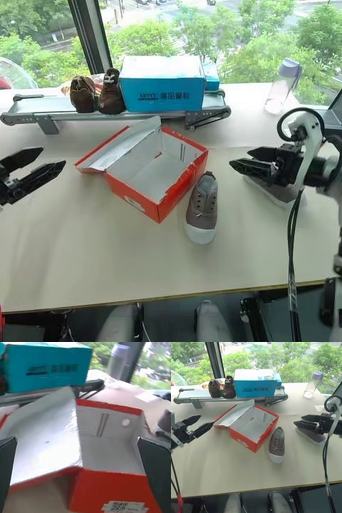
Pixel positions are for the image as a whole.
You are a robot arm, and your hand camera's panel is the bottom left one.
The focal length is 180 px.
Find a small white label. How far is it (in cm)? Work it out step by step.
Position in the image: (125, 508)
Opposite edges: (102, 506), (148, 509)
Span in pixels = √((148 − 102)² + (509 − 506)²) = 46 px
Actual span ≈ 6.3 cm
Distance from the camera = focal length × actual span / span in pixels = 180 × 6.3 / 46 = 24.7 cm
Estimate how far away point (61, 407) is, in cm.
34.5
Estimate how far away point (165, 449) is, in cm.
7.9
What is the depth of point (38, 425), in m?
0.328
